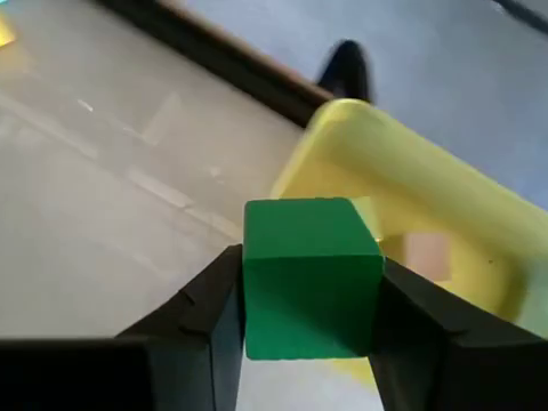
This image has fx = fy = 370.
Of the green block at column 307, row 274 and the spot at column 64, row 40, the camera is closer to the green block at column 307, row 274.
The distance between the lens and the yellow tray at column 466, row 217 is 240 mm.
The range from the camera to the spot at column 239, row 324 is 87 mm.
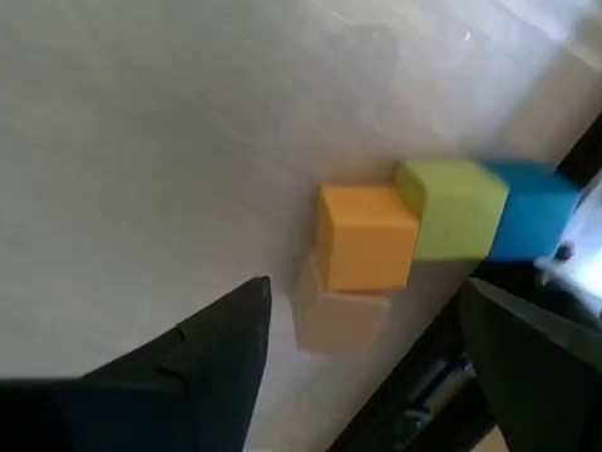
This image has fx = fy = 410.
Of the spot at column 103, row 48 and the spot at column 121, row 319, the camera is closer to the spot at column 103, row 48.
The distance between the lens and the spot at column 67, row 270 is 171 mm.
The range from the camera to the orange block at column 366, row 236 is 135 mm.
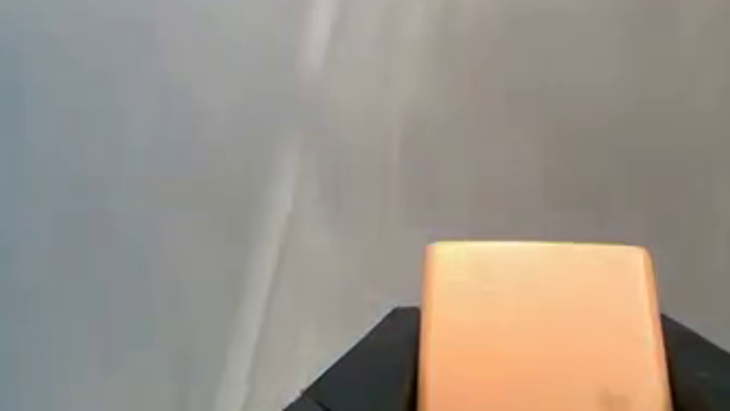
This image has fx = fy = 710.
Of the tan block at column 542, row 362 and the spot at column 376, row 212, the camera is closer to the tan block at column 542, row 362.
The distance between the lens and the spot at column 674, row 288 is 177 mm.
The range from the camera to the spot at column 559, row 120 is 174 mm.
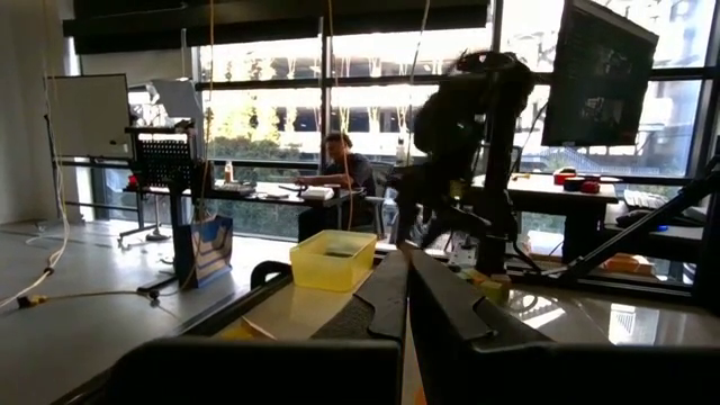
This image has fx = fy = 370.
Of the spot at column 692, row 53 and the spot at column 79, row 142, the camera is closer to the spot at column 692, row 53.
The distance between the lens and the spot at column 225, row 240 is 3081 mm.
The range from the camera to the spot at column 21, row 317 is 2234 mm.
